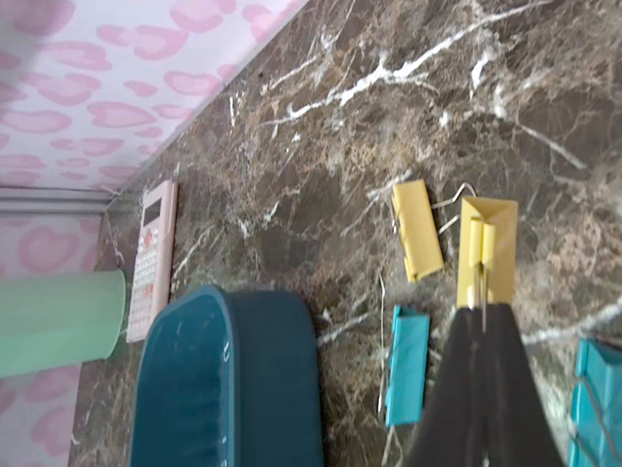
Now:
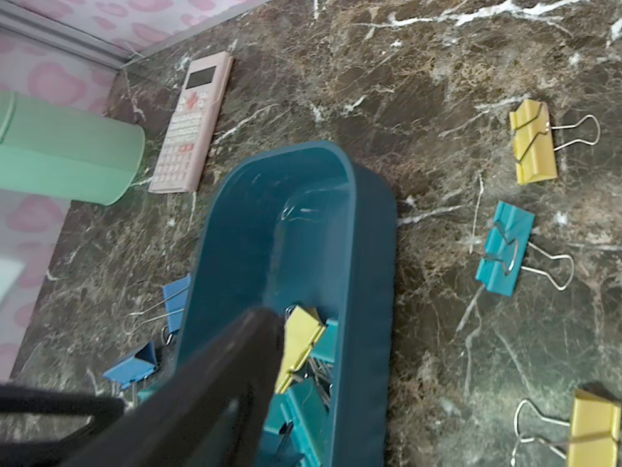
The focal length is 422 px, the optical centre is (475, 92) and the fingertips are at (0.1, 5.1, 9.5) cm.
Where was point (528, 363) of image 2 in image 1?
out of view
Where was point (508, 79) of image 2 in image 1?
[391, 157]
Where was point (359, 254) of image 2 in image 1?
[247, 414]
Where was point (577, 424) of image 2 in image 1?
out of view
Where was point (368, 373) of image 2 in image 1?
out of view
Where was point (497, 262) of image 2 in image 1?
[395, 382]
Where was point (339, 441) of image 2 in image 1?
out of view
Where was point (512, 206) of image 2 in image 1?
[406, 311]
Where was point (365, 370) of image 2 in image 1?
out of view
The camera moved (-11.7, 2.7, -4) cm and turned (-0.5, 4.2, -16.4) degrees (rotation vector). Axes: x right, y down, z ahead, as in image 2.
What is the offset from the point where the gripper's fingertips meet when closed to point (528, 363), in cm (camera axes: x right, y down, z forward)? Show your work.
Same point in image 1: out of view, so can't triangulate
Depth by eye ≈ 25.6 cm
Right of the camera ≈ 3.2 cm
Down from the camera ≈ 15.4 cm
From the fingertips = (right, down, depth) - fingertips = (3.2, 15.4, 25.6) - (0.1, 5.1, 9.5) = (3.1, 10.3, 16.1) cm
Between the fingers? no
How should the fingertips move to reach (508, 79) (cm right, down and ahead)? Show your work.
Same point in image 1: (391, 157)
Lens distortion: small
With the camera's turn undone = (391, 157) rotated by (0.5, -4.2, 16.4) degrees = (344, 123)
Parallax in x = 344 - 508 = -164 px
Pixels from centre = 344 - 475 = -131 px
Depth = (focal length × move right - pixels from centre × move ahead) / parallax = (422 × (-11.7) - (-131) × (-4)) / (-164) = (-4937.4 - 524) / (-164) = -5461.4 / (-164) = 33.3 cm
Right of the camera ≈ 2.7 cm
Down from the camera ≈ -0.9 cm
From the fingertips = (right, down, depth) - fingertips = (2.7, -0.9, 33.3) - (0.1, 5.1, 9.5) = (2.6, -6.0, 23.8) cm
Between the fingers? no
